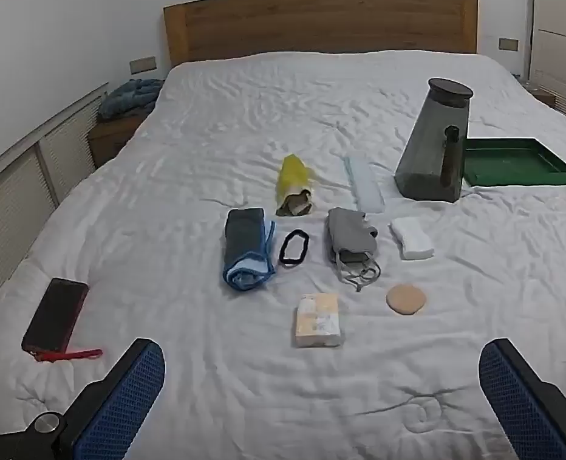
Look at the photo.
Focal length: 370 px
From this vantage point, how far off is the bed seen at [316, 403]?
~0.345 metres
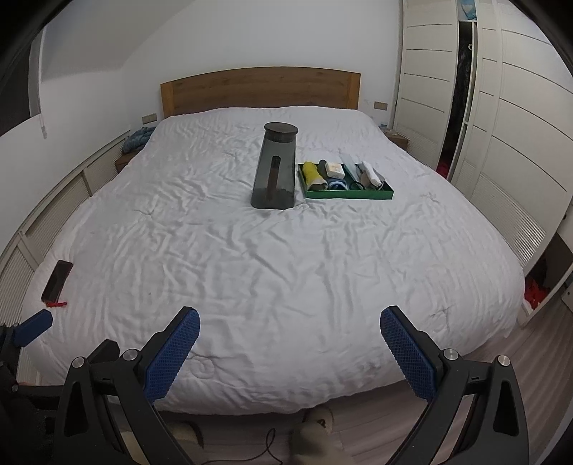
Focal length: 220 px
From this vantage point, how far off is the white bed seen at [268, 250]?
~0.561 metres
